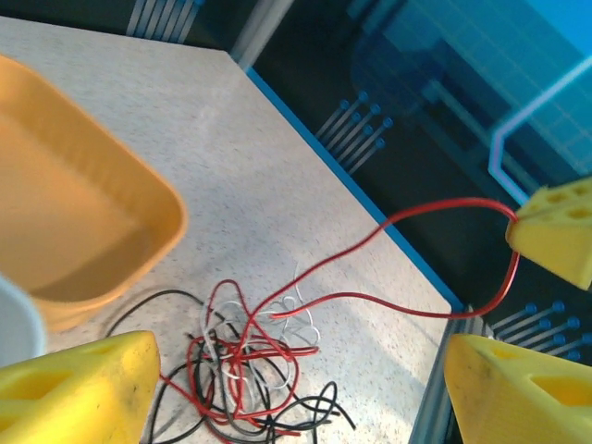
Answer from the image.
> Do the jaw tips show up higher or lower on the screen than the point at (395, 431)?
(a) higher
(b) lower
a
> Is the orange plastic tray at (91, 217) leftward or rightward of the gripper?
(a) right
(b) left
b
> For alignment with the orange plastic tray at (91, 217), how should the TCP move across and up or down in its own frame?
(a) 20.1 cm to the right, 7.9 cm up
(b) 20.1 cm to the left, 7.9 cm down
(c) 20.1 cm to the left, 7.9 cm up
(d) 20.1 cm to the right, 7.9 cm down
b
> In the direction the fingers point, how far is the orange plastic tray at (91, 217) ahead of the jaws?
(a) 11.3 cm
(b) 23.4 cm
b
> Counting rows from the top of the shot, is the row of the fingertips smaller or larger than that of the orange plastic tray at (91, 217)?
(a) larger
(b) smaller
a
